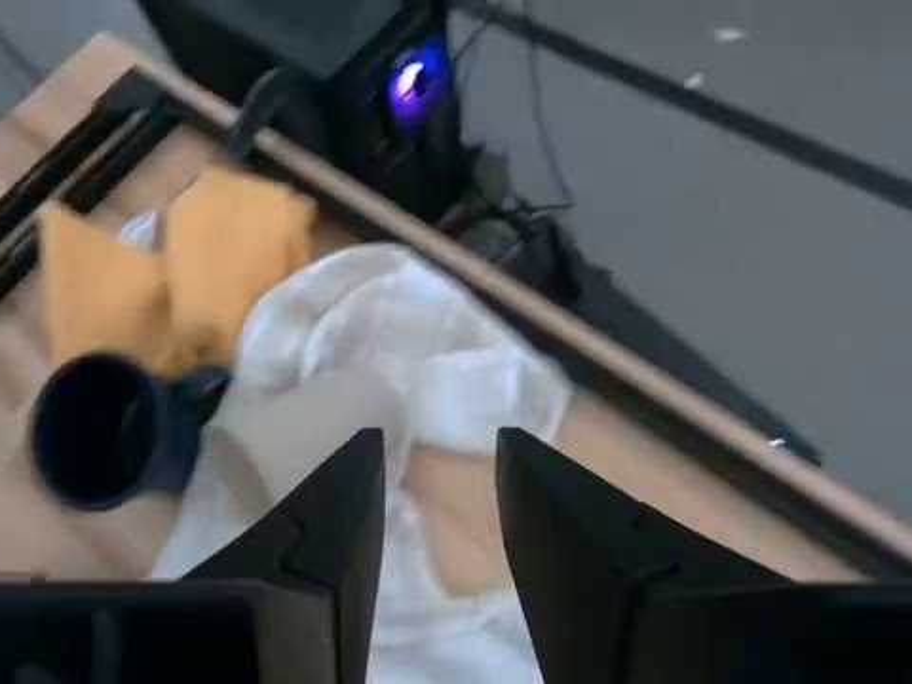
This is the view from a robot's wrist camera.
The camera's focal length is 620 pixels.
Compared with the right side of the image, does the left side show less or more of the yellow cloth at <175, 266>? more
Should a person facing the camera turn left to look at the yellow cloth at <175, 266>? no
